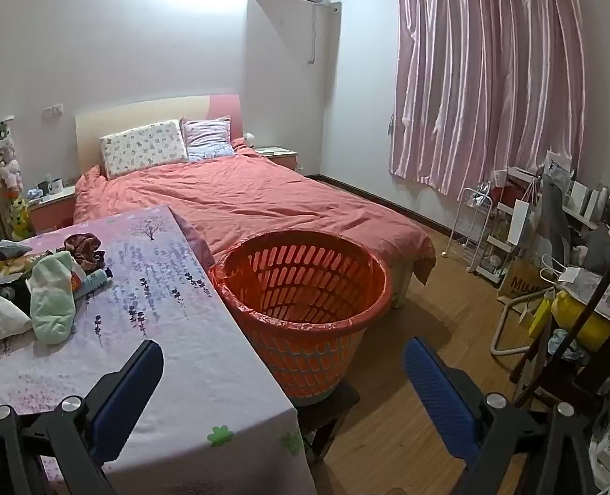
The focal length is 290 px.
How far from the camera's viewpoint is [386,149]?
257.7cm

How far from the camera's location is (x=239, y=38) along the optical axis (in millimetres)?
2061

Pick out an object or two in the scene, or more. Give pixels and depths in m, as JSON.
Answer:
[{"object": "red duvet", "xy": [248, 207], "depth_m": 1.299}, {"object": "orange basket", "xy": [305, 301], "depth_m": 0.582}, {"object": "wooden floor", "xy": [427, 329], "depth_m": 1.256}]

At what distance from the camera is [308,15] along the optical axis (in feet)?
7.63

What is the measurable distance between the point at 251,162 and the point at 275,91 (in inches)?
41.42

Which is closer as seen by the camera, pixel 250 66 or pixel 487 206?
pixel 487 206

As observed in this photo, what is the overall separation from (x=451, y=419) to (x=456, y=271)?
1.96 meters

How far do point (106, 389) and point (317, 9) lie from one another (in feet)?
11.38

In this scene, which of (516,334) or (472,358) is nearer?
(472,358)

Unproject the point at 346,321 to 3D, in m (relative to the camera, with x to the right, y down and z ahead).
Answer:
(0.050, 0.087, 0.335)

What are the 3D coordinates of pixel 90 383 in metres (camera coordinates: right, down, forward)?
(-0.204, 0.130, 0.199)

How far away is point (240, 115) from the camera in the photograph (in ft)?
7.66

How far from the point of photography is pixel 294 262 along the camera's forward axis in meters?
0.56

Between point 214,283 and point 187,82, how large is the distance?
7.541ft

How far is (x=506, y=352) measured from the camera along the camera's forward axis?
1042 millimetres

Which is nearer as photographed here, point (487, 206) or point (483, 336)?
point (483, 336)

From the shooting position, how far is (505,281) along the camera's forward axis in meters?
1.50

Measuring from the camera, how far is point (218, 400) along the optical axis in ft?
0.71
